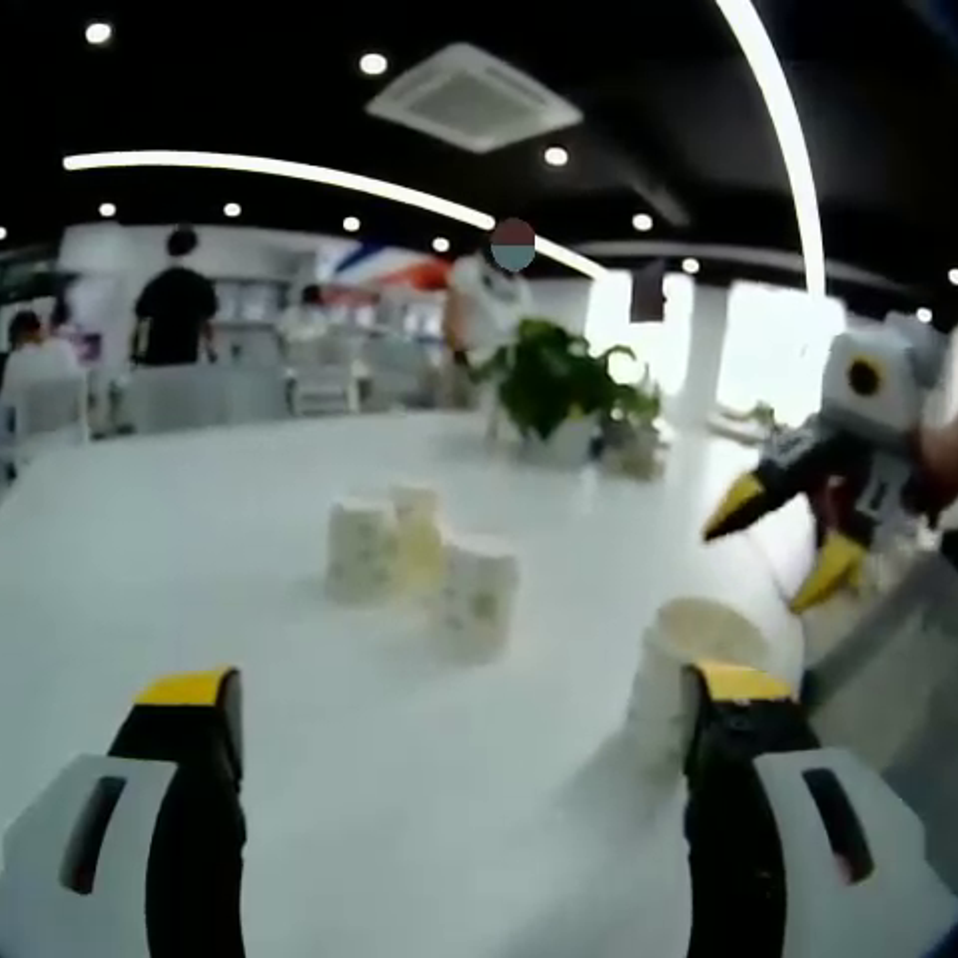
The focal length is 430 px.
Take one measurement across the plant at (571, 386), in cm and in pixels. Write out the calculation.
Real span ≈ 23.8 cm
Edge pixels: (517, 334), (601, 415)
Span in pixels = √((601 - 517)² + (415 - 334)²) = 117 px
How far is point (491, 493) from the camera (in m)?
0.657
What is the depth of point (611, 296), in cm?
508.0
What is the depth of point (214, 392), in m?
0.976
